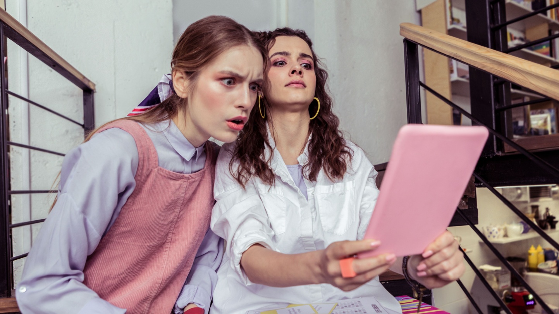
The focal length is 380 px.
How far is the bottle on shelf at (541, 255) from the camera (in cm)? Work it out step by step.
Endpoints: (539, 244), (541, 263)
Actual size ≈ 19.6 cm
Apparent size = √((541 - 539)² + (263 - 244)²) = 19 px
Depth = focal length · actual size / apparent size = 380 · 19.6 / 19 = 392.0 cm
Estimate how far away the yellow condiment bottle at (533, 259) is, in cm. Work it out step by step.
Endpoints: (533, 245), (533, 270)
Actual size ≈ 26.1 cm
Apparent size = 270 - 245 = 25 px
Depth = focal length · actual size / apparent size = 380 · 26.1 / 25 = 396.7 cm
